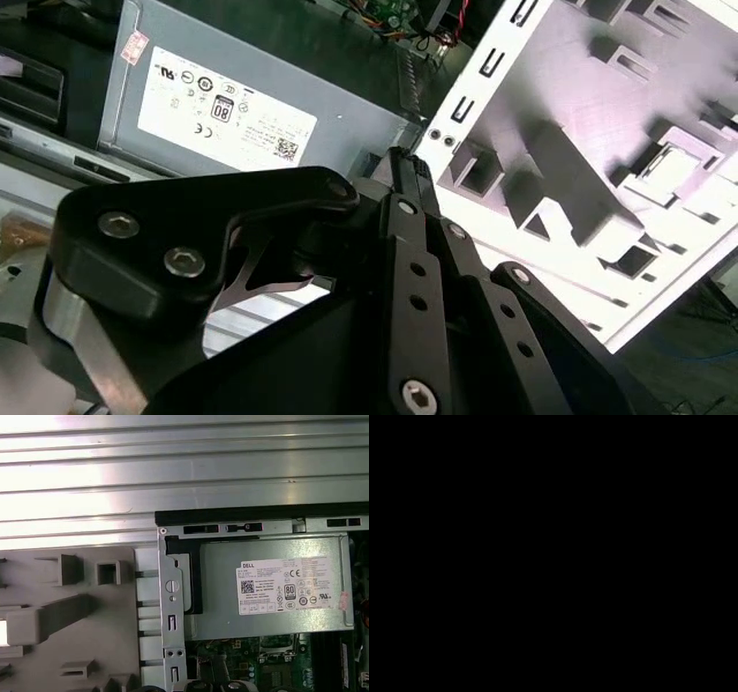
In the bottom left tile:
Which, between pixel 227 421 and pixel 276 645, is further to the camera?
pixel 227 421

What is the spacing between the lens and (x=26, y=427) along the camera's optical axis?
0.397 metres

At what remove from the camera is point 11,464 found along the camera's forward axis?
15.56 inches

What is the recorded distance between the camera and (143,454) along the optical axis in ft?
1.286

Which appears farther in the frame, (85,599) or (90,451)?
(90,451)

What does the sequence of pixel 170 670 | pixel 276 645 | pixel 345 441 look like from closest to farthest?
pixel 170 670, pixel 276 645, pixel 345 441

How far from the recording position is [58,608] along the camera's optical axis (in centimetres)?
28.7

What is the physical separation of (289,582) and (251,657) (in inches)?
6.85

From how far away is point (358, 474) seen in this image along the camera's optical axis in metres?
0.385

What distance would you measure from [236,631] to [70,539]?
0.270m

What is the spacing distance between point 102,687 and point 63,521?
0.221 metres

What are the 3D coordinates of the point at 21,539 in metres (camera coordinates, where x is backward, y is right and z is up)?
(-0.390, -0.224, 0.018)

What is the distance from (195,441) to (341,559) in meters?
0.258

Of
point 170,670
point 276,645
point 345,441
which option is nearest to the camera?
point 170,670

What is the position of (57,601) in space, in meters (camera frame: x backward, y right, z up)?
(-0.297, -0.132, -0.050)

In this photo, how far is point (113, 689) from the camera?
35.3 centimetres

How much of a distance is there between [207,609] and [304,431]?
31.2 cm

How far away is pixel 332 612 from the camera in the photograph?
0.726 ft

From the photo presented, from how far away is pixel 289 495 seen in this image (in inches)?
15.16

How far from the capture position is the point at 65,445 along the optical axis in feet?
1.295

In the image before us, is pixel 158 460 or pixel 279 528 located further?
pixel 158 460

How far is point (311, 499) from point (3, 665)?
0.469 m

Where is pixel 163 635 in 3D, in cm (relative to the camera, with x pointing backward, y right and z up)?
(-20.7, -1.6, -6.0)
